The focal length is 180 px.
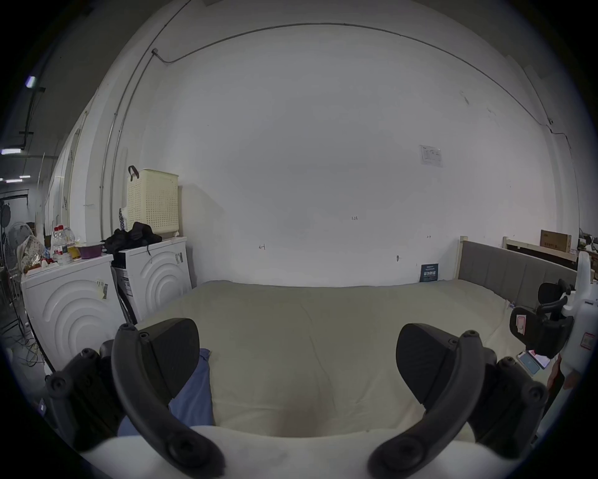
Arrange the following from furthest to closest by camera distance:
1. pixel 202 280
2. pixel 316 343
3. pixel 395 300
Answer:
pixel 202 280 > pixel 395 300 > pixel 316 343

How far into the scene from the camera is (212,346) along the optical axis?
1.744 ft

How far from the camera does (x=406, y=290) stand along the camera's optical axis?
100.6 centimetres

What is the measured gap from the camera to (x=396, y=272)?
1.169m

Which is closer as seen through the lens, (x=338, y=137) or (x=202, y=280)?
(x=338, y=137)

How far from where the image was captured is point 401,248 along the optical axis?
1.147 meters

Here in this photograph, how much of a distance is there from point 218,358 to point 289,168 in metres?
1.140

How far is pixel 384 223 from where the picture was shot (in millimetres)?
1137

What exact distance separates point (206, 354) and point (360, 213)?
3.778 ft

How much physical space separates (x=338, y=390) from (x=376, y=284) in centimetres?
94.8

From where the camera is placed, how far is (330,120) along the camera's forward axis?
42.29 inches

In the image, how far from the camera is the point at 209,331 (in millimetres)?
616

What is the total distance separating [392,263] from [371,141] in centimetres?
89.4

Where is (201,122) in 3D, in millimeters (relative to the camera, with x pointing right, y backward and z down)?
(-850, -1151, -1021)

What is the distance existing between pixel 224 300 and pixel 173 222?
0.741 meters

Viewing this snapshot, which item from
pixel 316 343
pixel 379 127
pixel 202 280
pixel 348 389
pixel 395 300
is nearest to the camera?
pixel 348 389

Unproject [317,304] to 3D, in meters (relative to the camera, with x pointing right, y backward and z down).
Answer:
(0.096, -0.912, 0.347)

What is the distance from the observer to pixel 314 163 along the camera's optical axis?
1130 mm

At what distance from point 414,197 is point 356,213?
473mm

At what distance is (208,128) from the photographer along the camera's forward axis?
3.785 feet

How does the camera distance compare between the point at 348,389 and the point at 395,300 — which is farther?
the point at 395,300

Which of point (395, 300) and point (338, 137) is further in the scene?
point (338, 137)

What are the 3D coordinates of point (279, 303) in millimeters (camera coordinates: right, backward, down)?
(-112, -931, 347)
